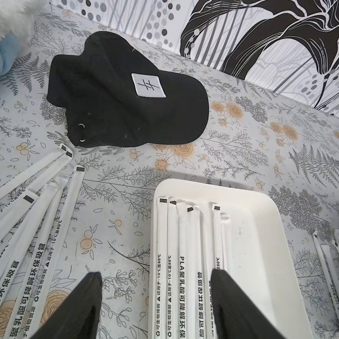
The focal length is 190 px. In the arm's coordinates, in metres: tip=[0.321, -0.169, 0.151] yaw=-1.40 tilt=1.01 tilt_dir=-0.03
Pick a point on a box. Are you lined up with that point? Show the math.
Box: pixel (252, 254)
Where the gripper would land if it went straight down: (115, 281)
Offset right in the picture ~ 0.188 m
Offset up in the picture ~ 0.032 m
Picture right, in the arm's axes = (cos(yaw), sin(yaw)) = (cos(-1.40), sin(-1.40)) = (0.170, -0.985)
Picture up, in the arm's axes = (-sin(yaw), cos(yaw)) = (0.985, 0.170)
Move = offset right * picture right + offset up * picture up = 0.188 * (0.170, -0.985) + 0.032 * (0.985, 0.170) = (0.063, -0.180) m
Target = tip + move = (0.321, -0.169) + (0.063, -0.180) = (0.384, -0.349) m
Distance to move = sqrt(0.063**2 + (-0.180)**2) = 0.191 m
Lined up (within 0.02 m)? 0.191 >= 0.02, so no
